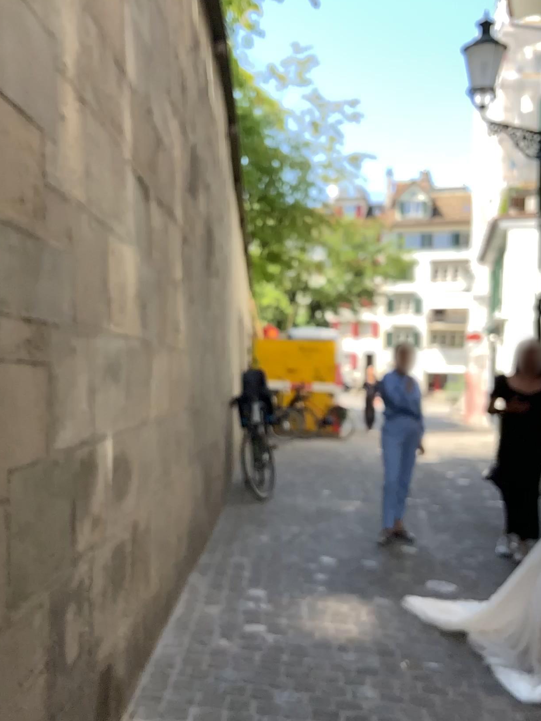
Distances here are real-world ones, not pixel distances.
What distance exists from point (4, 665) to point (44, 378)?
2.19 feet

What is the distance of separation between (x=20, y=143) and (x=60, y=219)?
0.29 m

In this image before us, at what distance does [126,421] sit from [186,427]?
1492 millimetres

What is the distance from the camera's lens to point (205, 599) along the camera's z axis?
3.85m

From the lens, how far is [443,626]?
11.7 feet

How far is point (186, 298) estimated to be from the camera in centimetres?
433

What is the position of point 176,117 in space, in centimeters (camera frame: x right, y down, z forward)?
(-53, -136, 402)

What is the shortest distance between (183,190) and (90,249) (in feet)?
6.89

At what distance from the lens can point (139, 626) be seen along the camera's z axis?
2905 mm

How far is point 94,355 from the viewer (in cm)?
225

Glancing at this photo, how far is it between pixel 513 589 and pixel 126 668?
1.81 metres

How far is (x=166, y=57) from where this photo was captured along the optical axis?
380cm

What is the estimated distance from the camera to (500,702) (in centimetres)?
292

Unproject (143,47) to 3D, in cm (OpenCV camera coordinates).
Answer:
(-55, -136, 313)

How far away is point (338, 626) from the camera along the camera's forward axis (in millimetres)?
3614

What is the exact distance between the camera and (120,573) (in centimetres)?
259

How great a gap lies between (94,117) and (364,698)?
93.5 inches

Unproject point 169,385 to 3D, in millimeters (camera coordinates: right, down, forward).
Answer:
(-516, 125, 3672)
